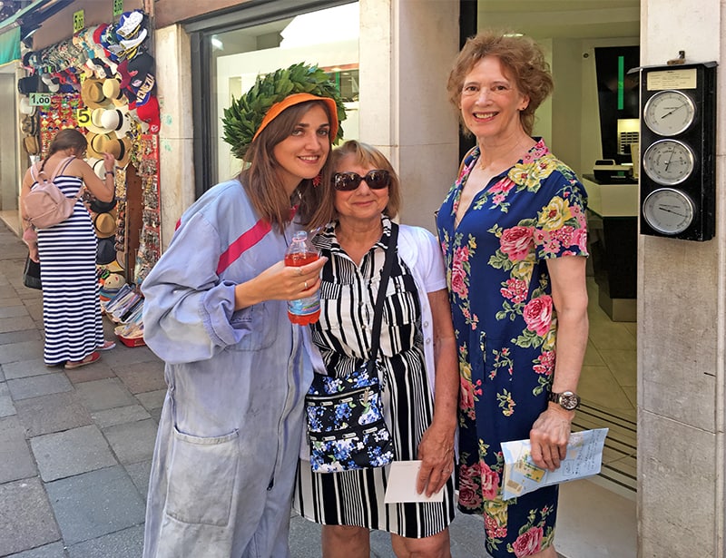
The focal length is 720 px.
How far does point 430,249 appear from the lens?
2373 mm

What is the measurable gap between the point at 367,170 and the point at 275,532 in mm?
1213

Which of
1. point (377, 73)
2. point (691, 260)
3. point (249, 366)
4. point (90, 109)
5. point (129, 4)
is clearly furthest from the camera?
point (90, 109)

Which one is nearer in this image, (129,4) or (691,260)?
(691,260)

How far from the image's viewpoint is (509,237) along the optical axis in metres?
2.13

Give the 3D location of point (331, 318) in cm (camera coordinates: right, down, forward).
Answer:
(-10, 12, 225)

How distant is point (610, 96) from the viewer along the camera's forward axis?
32.7ft

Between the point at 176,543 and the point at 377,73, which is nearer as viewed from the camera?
the point at 176,543

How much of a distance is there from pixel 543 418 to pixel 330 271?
31.6 inches

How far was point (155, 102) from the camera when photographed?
7.16 meters

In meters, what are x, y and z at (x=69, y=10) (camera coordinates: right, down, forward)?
(-4.23, -3.87, 10.34)

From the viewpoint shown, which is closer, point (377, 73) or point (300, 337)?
point (300, 337)

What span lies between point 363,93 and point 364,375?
2592 mm

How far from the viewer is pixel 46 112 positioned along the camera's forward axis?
12.4 metres

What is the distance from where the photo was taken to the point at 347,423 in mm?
2260

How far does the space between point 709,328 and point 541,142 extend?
0.90 metres

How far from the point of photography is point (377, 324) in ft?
7.36

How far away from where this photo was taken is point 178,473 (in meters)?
2.11

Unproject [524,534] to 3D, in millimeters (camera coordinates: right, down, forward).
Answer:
(512, 809, 2268)

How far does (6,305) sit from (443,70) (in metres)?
6.63

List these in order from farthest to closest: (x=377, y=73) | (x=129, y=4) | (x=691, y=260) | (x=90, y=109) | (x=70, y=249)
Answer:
(x=90, y=109) > (x=129, y=4) > (x=70, y=249) > (x=377, y=73) > (x=691, y=260)

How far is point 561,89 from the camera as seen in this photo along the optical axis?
392 inches

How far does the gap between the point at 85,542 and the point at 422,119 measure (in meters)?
2.91
